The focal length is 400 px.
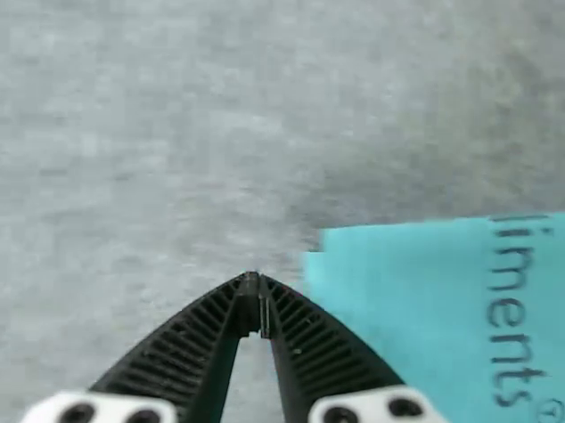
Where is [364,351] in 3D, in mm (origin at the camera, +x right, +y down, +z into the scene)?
(18, 31, 91)

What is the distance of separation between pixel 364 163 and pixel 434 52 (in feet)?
0.135

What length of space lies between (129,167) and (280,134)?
0.057m

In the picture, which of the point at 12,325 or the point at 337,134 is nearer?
the point at 337,134

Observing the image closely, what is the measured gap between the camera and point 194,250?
15.4cm

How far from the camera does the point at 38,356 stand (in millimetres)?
171

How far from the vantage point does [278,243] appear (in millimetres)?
150

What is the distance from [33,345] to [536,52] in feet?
0.713

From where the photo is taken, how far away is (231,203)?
14.9cm

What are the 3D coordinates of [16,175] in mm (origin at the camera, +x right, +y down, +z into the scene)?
(-102, -14, 154)

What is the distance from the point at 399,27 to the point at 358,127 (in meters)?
0.034

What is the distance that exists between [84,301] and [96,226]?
0.032m

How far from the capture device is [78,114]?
0.147 m

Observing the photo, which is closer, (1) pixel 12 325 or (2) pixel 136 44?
(2) pixel 136 44

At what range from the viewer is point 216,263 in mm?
154

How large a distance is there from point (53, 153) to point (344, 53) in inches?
4.41

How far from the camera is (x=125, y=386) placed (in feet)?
0.259

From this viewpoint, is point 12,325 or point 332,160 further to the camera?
point 12,325

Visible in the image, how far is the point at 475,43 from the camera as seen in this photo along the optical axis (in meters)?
0.131

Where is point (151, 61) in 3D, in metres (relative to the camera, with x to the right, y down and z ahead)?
(-0.046, -0.052, 0.141)

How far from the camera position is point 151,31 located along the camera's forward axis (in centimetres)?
13.9
